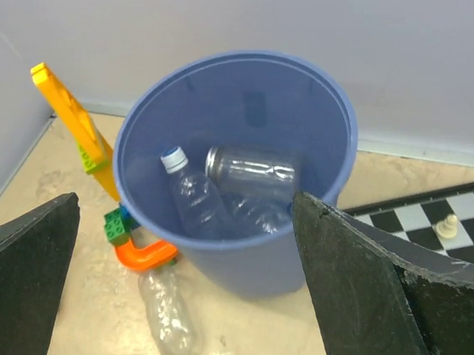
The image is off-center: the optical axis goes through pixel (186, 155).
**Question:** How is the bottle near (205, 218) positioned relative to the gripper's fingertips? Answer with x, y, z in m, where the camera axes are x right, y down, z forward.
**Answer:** [0.026, 0.053, 0.320]

